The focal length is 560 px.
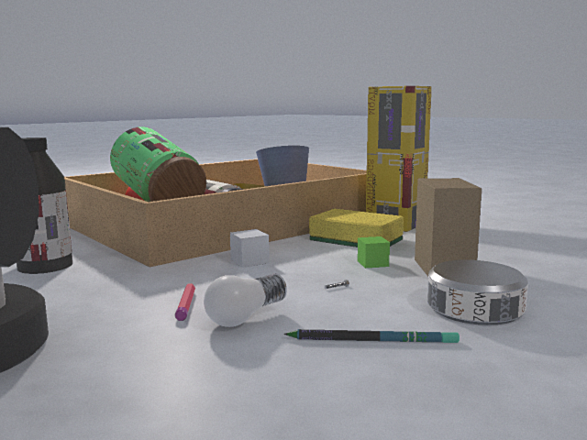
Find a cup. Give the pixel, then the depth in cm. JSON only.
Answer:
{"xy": [283, 164], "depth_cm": 89.2}

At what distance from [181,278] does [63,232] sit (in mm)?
152

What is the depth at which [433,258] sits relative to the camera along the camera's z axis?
583mm

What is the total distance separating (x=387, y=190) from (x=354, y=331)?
399mm

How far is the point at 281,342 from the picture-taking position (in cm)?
44.2

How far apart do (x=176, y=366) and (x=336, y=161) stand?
1.348 m

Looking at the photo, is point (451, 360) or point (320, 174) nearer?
point (451, 360)

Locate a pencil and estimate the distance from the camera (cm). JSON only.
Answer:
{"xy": [184, 302], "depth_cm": 50.2}

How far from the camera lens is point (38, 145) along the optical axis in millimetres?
612

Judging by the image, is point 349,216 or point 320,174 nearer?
point 349,216

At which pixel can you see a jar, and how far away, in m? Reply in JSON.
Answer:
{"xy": [156, 166], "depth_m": 0.710}

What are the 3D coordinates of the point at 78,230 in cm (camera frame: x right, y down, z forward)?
(-31.6, 1.5, 81.8)

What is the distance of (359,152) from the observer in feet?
6.513

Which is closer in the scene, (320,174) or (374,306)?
(374,306)

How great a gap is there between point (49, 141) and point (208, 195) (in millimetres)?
2281

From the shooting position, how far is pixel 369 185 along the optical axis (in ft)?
2.705

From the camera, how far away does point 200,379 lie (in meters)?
0.384

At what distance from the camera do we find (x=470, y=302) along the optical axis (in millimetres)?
468

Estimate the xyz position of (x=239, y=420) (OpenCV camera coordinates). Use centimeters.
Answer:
(-3.2, 12.1, 33.5)

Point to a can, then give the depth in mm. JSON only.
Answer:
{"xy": [477, 291], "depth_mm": 464}

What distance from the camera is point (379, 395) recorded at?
0.362 metres
